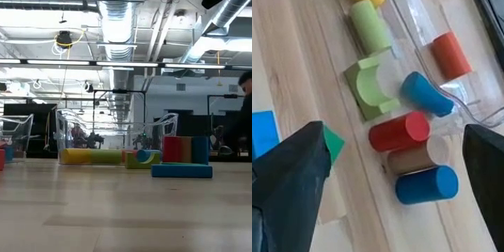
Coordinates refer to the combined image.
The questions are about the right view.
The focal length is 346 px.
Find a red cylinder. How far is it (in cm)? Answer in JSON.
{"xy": [398, 131], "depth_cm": 33.2}
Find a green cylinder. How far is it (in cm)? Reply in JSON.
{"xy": [368, 25], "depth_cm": 38.8}
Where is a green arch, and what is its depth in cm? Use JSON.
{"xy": [370, 87], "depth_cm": 37.5}
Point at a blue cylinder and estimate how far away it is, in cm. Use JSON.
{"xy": [425, 186], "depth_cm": 32.8}
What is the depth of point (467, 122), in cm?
46.9
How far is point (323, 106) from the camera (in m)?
0.35
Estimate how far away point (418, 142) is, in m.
0.33
